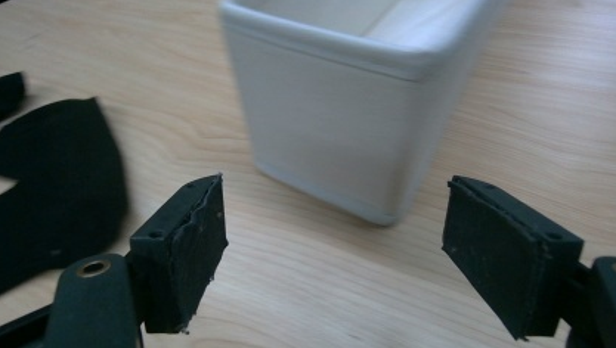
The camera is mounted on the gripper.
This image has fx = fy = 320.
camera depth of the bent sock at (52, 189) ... 21cm.
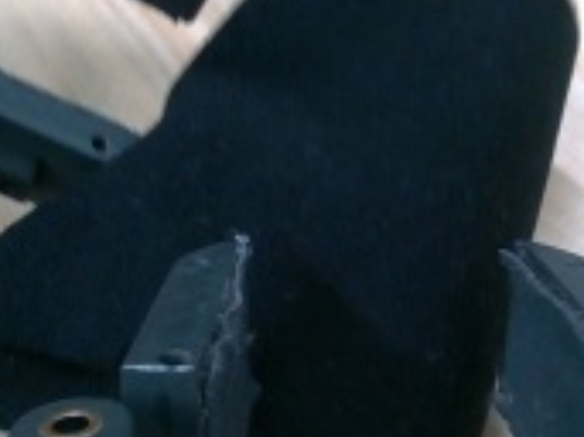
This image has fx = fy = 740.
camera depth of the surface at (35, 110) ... 12cm.
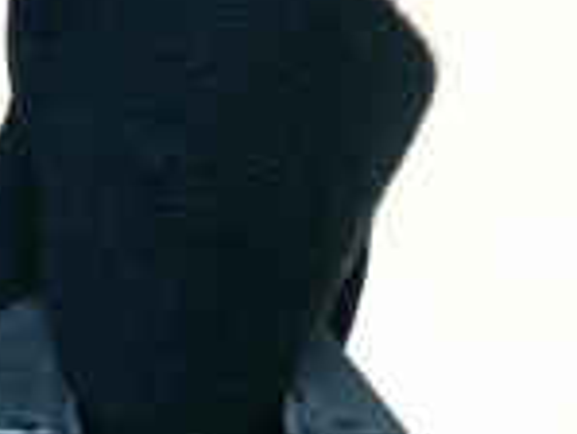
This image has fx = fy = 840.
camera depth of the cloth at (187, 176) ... 7cm.
